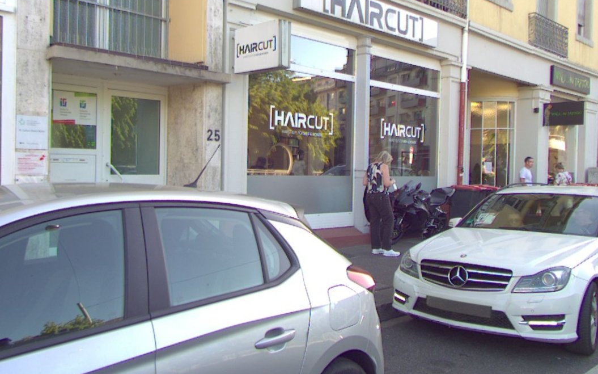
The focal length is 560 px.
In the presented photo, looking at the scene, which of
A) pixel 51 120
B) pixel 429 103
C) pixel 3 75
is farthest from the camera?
pixel 429 103

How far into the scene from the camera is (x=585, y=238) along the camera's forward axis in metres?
5.56

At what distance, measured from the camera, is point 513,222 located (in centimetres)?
711

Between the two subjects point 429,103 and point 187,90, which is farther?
point 429,103

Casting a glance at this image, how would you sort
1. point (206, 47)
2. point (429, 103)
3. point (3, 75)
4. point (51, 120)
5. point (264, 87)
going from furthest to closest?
point (264, 87)
point (429, 103)
point (206, 47)
point (51, 120)
point (3, 75)

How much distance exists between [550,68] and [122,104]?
1215 centimetres

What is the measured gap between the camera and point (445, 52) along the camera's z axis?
39.6 ft

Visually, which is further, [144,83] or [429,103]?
[429,103]

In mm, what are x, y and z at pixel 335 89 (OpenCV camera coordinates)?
(623, -1687, 10256)

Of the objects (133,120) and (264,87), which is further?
(264,87)

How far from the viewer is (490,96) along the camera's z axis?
15.9 meters

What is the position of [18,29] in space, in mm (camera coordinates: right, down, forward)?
(-2986, -1609, 5670)

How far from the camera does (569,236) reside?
5.58 meters

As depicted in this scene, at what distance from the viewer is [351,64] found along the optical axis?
33.9 ft

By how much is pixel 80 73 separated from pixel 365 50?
519 cm

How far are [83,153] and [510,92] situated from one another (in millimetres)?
12325

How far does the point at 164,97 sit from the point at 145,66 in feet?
4.87

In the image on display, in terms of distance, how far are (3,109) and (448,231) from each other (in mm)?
4827

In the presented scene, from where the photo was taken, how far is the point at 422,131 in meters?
12.2

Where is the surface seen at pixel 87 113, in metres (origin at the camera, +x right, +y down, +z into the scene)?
(-2.81, -0.94, 7.20)

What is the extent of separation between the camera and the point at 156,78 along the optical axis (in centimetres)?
763

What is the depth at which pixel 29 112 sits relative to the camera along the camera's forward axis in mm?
5783

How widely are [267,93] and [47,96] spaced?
32.2 ft
